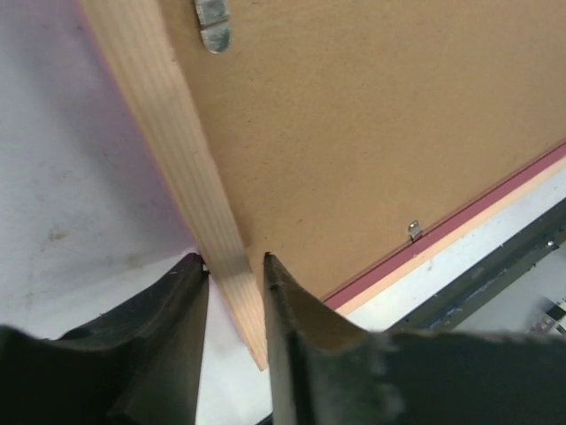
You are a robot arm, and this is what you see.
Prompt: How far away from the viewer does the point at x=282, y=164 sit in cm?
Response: 15.2

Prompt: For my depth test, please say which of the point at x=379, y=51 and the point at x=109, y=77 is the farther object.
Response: point at x=379, y=51

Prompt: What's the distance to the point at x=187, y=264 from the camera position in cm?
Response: 12.3

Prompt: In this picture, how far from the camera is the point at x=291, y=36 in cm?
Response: 12.3

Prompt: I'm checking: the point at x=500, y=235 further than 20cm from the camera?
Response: yes

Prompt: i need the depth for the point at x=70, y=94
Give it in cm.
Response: 9.6

